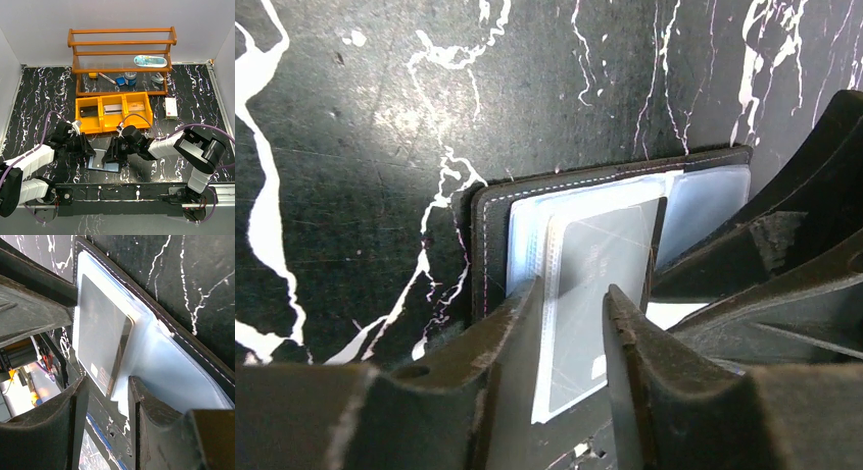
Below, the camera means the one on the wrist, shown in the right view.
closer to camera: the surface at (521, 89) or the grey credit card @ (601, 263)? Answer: the surface at (521, 89)
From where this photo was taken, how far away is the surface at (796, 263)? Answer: 19.6 cm
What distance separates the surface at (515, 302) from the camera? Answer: 11.9 cm
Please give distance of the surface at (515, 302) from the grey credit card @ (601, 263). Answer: 5.3 cm
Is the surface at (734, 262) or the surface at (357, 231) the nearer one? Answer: the surface at (357, 231)
